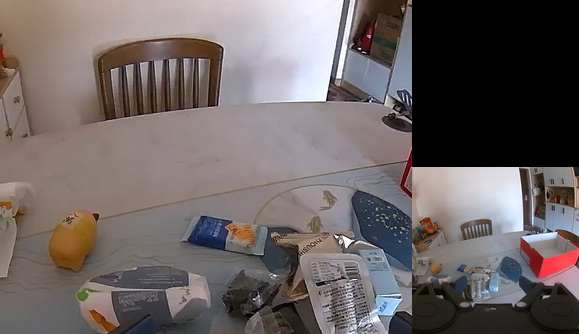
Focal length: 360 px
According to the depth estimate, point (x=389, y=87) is 258.3 centimetres from the camera.
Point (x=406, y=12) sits 226.4 centimetres from the camera.
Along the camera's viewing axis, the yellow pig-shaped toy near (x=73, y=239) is 36.8 centimetres out.
